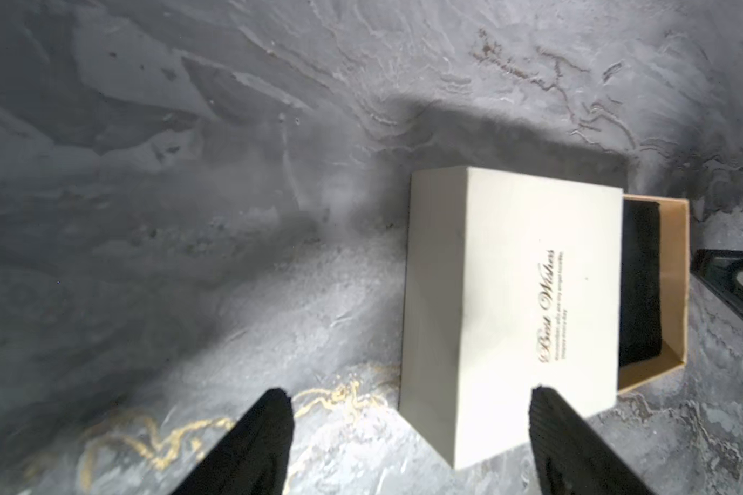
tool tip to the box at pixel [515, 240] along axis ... 46 mm
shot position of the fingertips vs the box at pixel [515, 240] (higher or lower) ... lower
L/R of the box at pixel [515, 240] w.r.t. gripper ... right
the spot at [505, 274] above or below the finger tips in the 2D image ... above
